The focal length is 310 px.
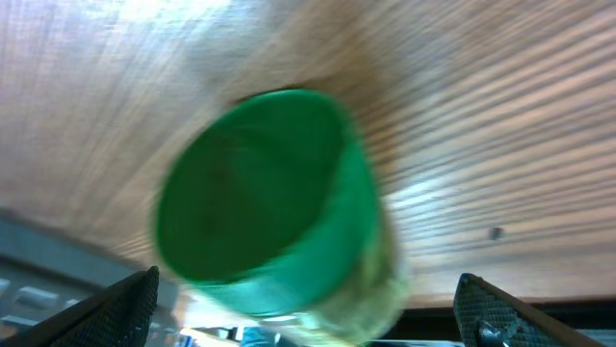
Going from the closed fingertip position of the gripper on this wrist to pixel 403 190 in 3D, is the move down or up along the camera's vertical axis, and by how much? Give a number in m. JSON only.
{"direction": "up", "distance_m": 0.027}

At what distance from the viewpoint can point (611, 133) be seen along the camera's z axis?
0.100 meters

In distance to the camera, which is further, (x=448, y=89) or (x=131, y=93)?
(x=131, y=93)

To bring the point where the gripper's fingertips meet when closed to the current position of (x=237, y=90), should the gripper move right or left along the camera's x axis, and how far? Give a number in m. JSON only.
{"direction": "left", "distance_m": 0.023}

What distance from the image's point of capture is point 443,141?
11.4 centimetres

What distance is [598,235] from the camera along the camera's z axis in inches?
5.80

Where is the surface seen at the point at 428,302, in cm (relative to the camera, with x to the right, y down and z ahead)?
(10.8, 11.2, 26.9)

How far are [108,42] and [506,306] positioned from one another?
0.449 feet

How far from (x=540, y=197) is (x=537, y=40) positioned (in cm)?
7.8

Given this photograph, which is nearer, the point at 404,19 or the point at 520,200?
the point at 404,19

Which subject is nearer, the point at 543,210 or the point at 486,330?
the point at 486,330

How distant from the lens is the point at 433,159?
4.82 inches

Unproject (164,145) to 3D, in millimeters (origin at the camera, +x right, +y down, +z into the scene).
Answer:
(-64, -13, 142)

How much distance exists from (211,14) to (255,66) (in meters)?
0.019

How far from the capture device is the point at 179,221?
0.099m

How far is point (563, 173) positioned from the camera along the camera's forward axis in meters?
0.117

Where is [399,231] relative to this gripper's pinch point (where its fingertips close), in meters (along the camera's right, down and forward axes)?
(0.053, -0.002, 0.080)

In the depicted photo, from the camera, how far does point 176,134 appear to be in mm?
135

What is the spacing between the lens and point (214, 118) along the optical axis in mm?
122

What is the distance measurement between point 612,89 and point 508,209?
68 millimetres

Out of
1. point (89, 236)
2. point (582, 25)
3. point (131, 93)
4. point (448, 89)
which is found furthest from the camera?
point (89, 236)

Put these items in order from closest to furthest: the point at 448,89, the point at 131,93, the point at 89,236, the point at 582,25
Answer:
the point at 582,25
the point at 448,89
the point at 131,93
the point at 89,236

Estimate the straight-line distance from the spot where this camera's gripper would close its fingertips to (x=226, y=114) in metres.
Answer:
0.064

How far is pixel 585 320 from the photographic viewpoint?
0.716 ft

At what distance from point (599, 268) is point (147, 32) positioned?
9.76 inches

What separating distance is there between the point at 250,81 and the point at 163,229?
0.185ft

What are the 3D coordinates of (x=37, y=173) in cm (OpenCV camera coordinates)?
(-16.1, 0.1, 18.6)
